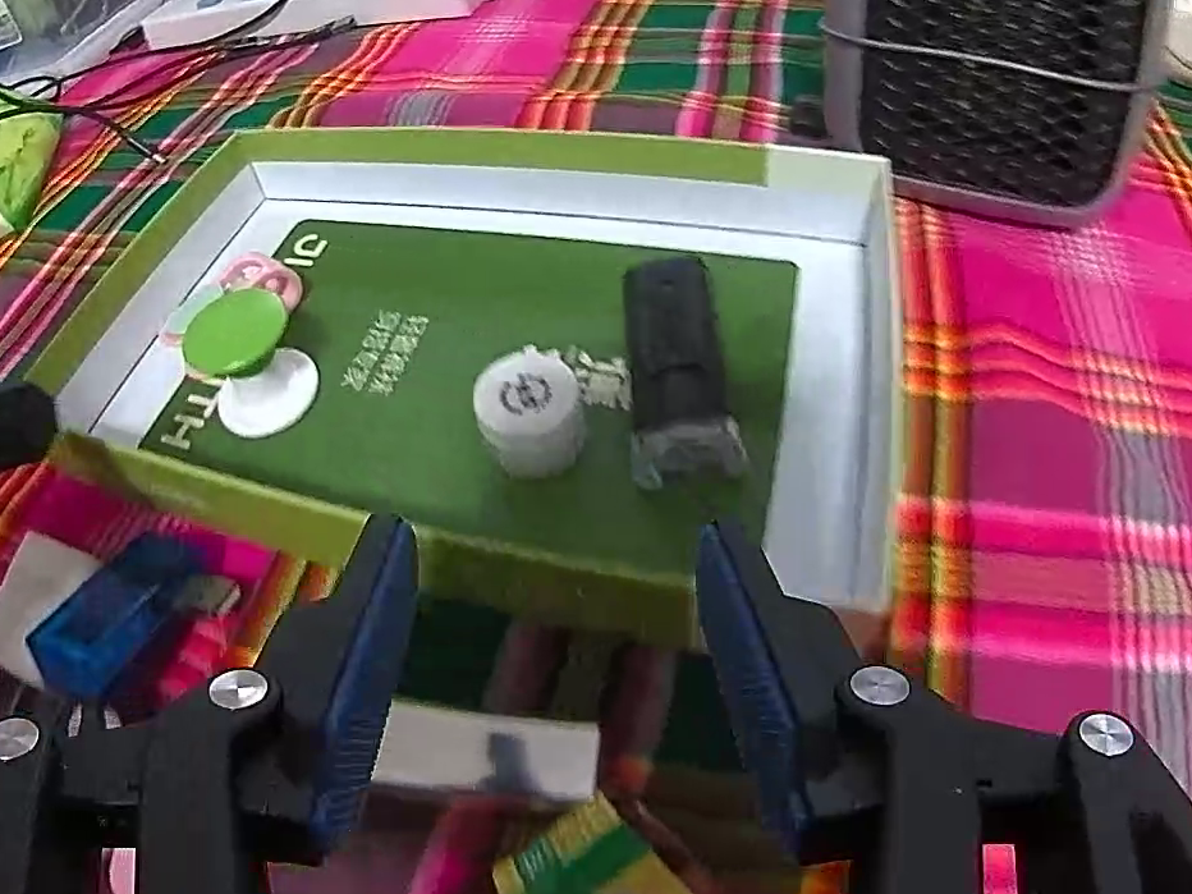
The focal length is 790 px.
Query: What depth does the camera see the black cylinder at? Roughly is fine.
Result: 8 inches.
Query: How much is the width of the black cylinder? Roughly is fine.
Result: 1 inch.
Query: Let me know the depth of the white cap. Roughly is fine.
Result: 8 inches.
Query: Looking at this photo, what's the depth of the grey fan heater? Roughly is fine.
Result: 8 inches.
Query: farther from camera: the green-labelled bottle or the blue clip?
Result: The blue clip.
